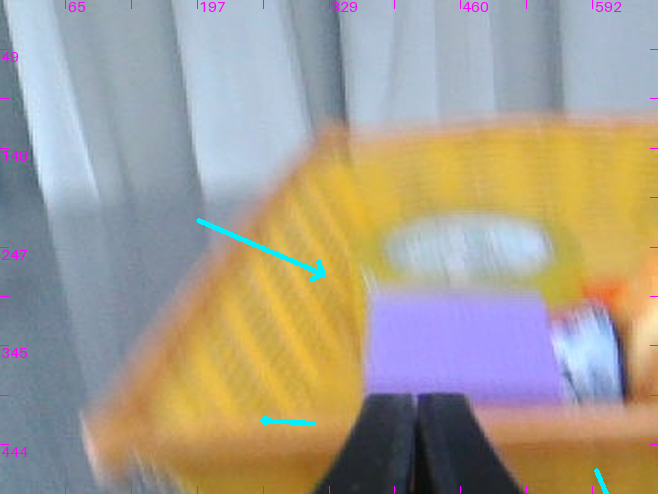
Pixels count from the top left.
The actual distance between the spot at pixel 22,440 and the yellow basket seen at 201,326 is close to 127 mm.
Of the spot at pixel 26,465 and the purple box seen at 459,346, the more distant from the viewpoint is the spot at pixel 26,465.
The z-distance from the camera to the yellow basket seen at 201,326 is 319 mm.
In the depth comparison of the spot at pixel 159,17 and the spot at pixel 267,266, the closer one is the spot at pixel 267,266.
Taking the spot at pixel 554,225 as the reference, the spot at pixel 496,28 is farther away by 131 mm.
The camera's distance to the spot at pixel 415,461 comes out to 95 mm.
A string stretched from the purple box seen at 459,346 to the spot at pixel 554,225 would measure 291 mm.
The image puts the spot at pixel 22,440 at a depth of 398 mm.
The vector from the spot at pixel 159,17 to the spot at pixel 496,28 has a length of 263 mm.
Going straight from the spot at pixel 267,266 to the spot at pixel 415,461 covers 300 mm.
